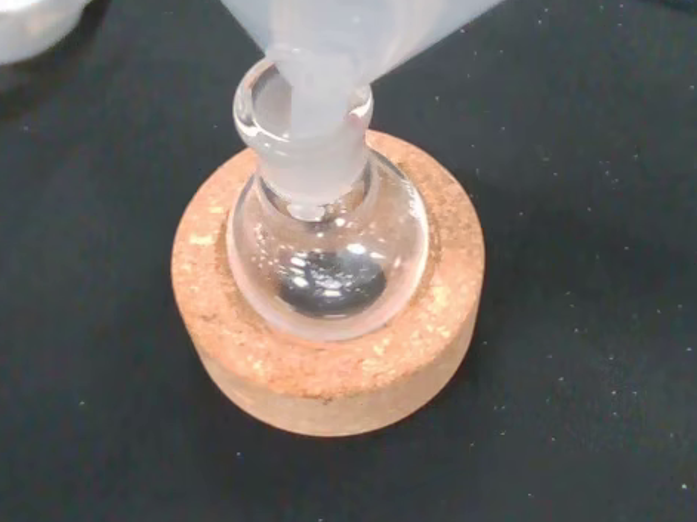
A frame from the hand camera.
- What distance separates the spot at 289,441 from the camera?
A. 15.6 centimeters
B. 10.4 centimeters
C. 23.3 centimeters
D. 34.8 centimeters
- C
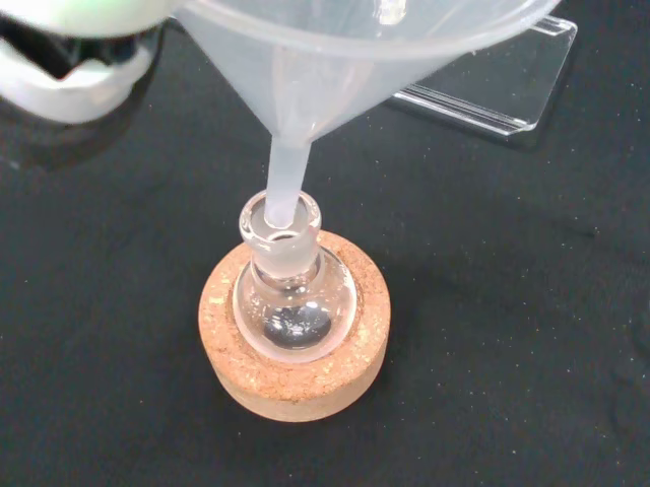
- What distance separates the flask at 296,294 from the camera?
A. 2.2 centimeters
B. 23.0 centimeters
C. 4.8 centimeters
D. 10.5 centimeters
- B
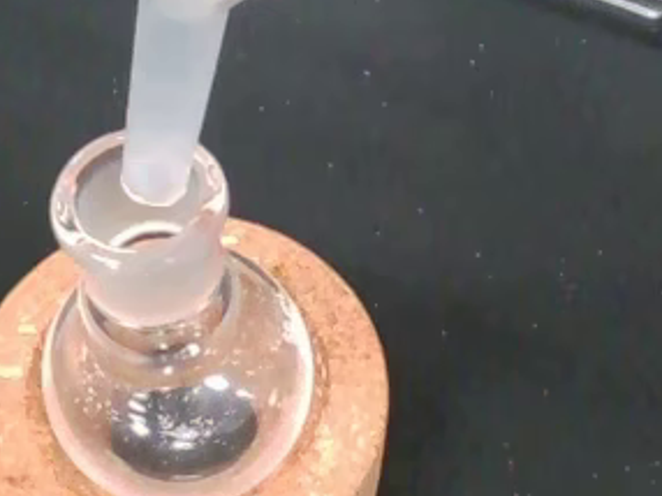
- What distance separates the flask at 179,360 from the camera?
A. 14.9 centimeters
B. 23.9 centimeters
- B
